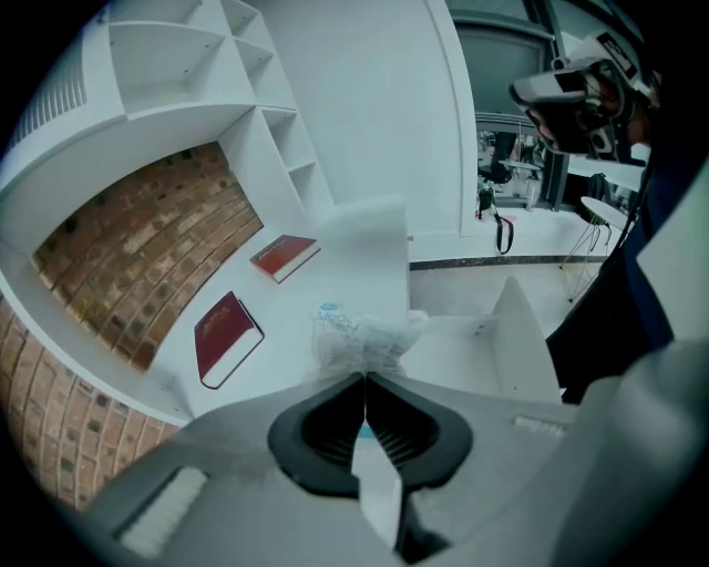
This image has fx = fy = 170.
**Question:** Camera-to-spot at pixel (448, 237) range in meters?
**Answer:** Approximately 1.139 m.

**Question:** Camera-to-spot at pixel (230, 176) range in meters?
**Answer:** Approximately 0.543 m.

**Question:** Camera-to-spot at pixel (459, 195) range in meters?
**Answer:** Approximately 0.900 m.

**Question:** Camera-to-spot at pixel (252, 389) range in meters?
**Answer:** Approximately 0.227 m.

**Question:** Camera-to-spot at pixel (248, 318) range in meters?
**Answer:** Approximately 0.291 m.

